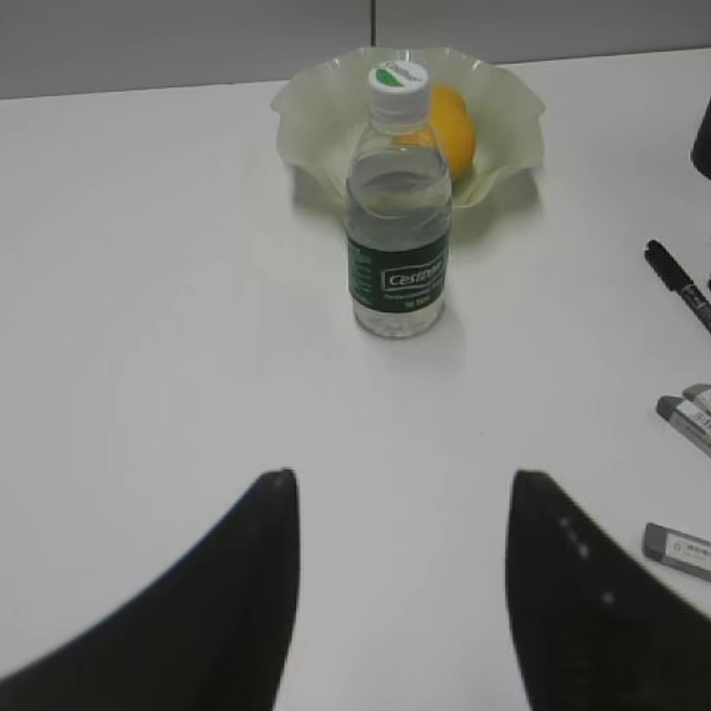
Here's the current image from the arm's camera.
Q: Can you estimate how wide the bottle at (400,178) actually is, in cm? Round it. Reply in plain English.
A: I'd put it at 6 cm.
